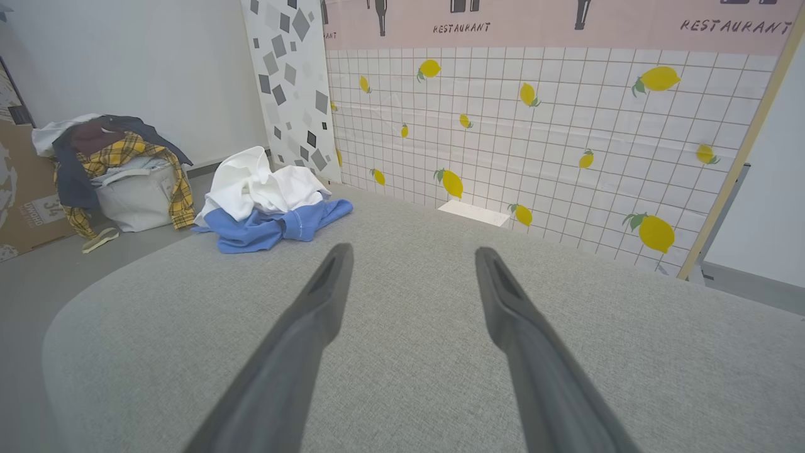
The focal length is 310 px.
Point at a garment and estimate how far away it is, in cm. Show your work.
Position in the image: (247, 189)
Endpoints: (252, 148), (264, 213)
Size in pixels = sqrt((264 - 252)^2 + (213 - 148)^2) = 66 px
True size: about 10.2 cm
Distance from the camera = focal length * true size / size in pixels = 310 * 10.2 / 66 = 47.9 cm
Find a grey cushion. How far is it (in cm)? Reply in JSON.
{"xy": [688, 353], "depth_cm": 27.0}
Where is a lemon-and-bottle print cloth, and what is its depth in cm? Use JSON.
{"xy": [133, 146], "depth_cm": 112.7}
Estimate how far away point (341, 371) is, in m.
0.27
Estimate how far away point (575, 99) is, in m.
0.76
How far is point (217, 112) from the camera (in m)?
1.73
